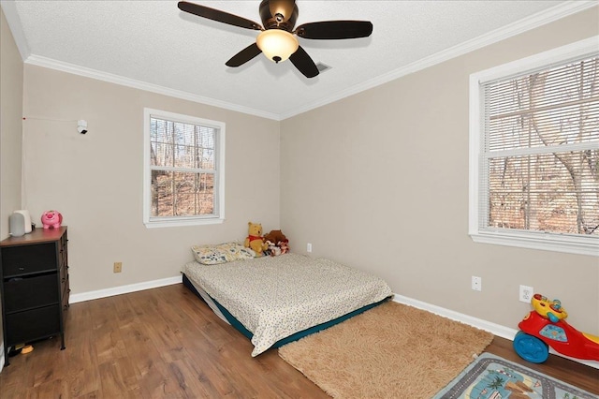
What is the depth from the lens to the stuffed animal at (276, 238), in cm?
433.2
